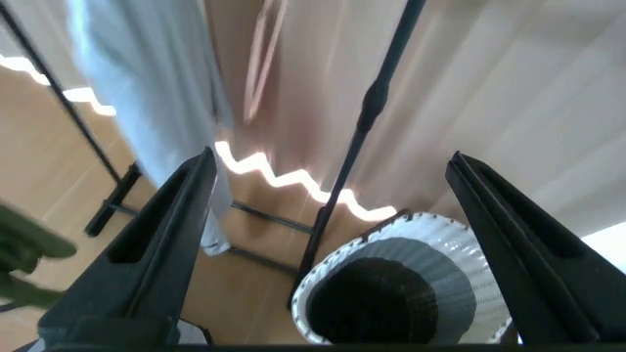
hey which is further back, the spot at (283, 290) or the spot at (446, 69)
spot at (283, 290)

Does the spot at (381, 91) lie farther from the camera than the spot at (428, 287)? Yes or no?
No.

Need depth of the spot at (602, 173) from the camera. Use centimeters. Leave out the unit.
72

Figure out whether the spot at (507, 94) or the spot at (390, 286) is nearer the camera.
spot at (507, 94)

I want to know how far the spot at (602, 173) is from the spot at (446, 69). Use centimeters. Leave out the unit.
44

